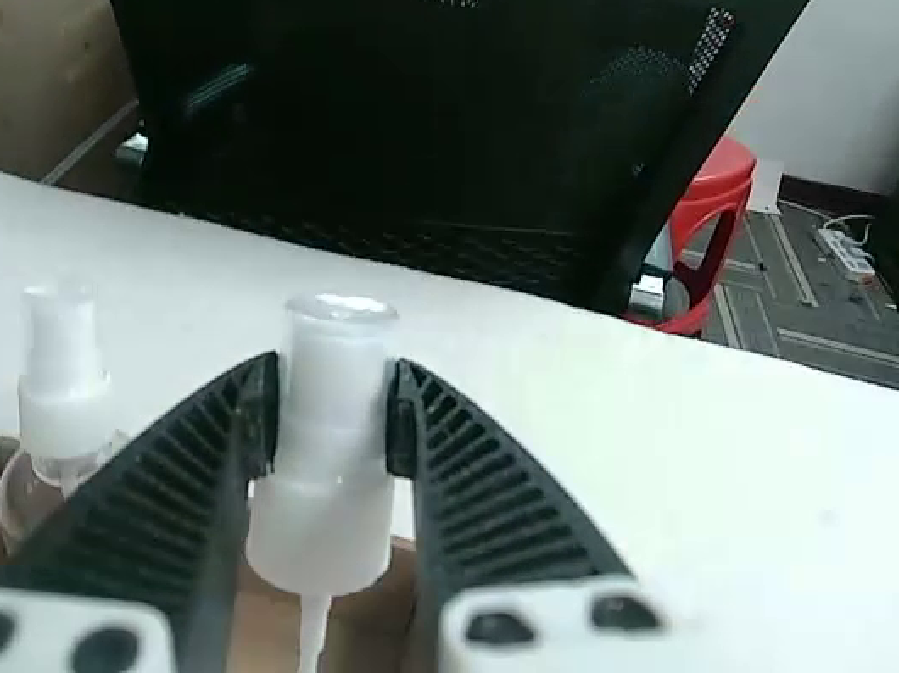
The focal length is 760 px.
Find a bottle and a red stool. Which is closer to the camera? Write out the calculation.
Bottle: at (72, 436), depth ≈ 19.4 cm
Red stool: at (720, 177), depth ≈ 125.9 cm
Comparison: 19.4 < 125.9
Answer: bottle
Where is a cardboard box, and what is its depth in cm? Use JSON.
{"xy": [368, 638], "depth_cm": 27.9}
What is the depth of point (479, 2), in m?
0.464
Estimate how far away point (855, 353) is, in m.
1.631
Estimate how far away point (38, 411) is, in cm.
19.0
